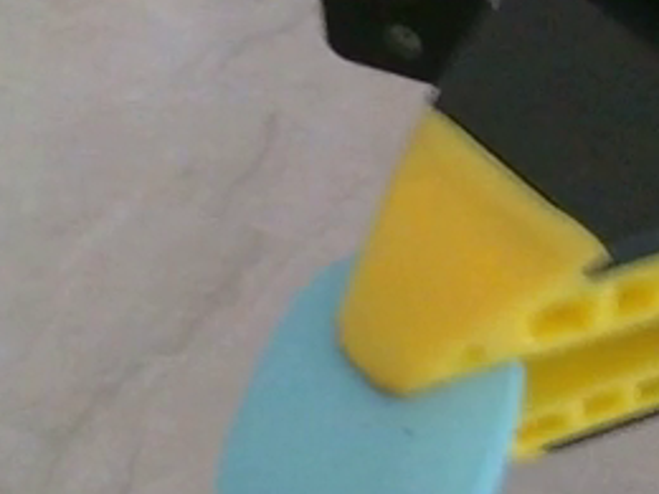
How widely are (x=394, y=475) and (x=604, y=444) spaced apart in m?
0.334

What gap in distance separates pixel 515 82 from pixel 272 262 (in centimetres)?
35.1

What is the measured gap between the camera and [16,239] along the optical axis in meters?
0.470

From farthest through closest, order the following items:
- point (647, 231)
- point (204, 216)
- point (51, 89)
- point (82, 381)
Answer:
point (51, 89) → point (204, 216) → point (82, 381) → point (647, 231)

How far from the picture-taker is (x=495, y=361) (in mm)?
145

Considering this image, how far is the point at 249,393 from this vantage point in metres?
0.154

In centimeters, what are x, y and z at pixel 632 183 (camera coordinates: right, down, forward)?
(4.1, -0.9, 13.5)

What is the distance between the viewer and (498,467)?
0.466 ft

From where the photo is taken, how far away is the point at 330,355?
152 millimetres

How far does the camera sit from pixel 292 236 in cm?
50.5

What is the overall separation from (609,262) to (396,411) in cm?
3.8

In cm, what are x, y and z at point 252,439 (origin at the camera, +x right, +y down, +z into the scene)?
(-1.2, 2.9, 14.9)

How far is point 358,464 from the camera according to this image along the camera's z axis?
143 mm

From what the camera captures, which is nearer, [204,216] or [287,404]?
[287,404]

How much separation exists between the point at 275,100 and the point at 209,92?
0.124ft

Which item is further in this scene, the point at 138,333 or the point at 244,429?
the point at 138,333

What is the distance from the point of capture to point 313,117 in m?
0.575

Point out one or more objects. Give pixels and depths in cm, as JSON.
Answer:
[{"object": "tabletop", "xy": [13, 186], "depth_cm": 49.4}]
